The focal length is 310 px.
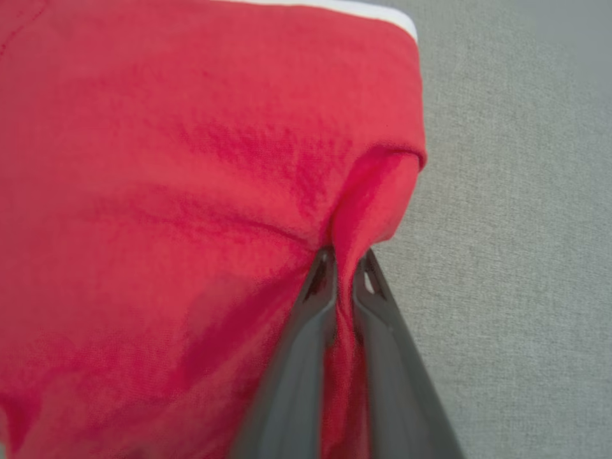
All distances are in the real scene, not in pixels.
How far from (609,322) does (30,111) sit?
321 millimetres

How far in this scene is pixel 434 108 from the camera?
7.04 inches

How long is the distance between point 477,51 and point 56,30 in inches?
9.14

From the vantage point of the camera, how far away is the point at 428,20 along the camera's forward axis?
0.654 feet

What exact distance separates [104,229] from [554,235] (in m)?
0.236

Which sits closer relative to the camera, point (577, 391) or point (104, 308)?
point (104, 308)

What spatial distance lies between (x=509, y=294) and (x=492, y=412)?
0.061 metres

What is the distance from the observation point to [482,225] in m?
0.169

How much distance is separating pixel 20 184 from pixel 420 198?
0.172 meters

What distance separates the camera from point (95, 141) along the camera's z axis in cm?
11.7

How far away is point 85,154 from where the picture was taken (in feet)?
0.384

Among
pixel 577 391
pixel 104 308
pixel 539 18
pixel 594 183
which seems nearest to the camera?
pixel 104 308

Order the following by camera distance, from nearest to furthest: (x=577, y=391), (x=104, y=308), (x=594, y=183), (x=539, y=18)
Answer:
(x=104, y=308) < (x=577, y=391) < (x=594, y=183) < (x=539, y=18)

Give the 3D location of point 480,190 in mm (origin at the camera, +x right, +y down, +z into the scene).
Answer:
(101, -22, 174)

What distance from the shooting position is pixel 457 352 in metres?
0.152

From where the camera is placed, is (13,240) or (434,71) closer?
(13,240)

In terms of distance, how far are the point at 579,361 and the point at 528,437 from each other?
0.184 ft

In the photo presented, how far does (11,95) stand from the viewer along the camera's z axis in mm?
128

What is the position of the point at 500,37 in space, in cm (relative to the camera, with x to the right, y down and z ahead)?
(14.1, -14.0, 21.3)

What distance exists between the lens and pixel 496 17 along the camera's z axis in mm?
220

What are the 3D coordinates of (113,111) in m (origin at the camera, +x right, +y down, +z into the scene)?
(-0.070, -0.043, 0.119)

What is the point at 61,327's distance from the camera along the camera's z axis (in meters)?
0.106
